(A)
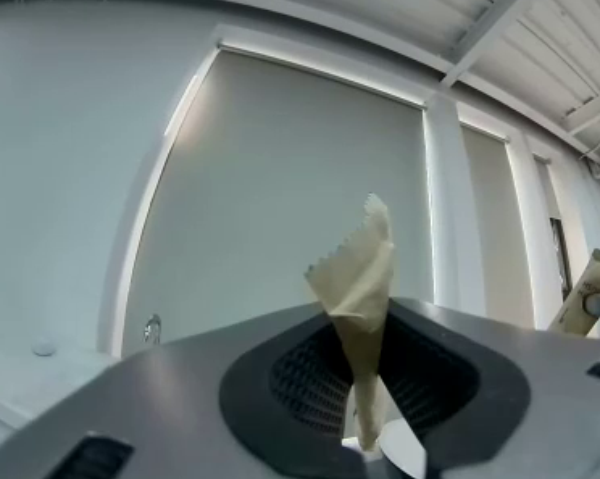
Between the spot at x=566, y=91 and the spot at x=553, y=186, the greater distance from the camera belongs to the spot at x=553, y=186.
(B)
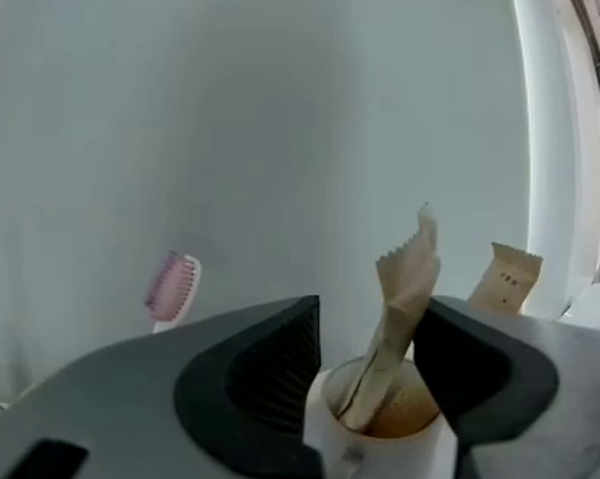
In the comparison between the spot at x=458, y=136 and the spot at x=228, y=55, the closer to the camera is the spot at x=228, y=55.
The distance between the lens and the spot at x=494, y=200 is 0.56 m.
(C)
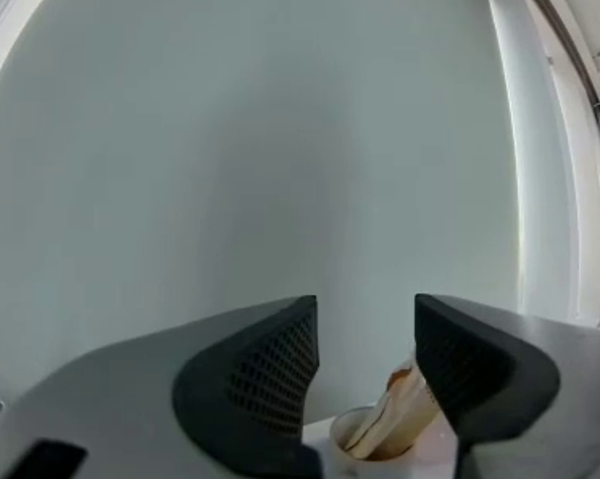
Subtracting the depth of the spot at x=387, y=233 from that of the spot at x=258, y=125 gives -0.10 m.
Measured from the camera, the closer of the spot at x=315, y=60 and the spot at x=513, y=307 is the spot at x=315, y=60.
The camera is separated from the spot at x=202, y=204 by 0.36 m.
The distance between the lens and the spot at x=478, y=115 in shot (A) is 1.55 m.
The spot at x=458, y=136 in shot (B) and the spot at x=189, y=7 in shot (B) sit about 0.59 m from each other.
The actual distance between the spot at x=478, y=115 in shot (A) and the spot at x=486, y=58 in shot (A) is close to 0.52 m.
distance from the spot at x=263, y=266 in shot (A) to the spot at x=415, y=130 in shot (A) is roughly 1.45 m
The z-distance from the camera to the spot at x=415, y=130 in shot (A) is 1.57 m.
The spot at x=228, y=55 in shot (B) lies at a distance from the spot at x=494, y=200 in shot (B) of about 0.75 m.
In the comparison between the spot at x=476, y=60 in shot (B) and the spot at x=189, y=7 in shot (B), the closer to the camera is the spot at x=189, y=7 in shot (B).
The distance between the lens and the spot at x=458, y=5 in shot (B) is 0.39 m.
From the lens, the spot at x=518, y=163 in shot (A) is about 1.65 m away.
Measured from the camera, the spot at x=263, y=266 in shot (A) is 1.23 m away.
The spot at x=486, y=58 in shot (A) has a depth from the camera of 1.26 m.
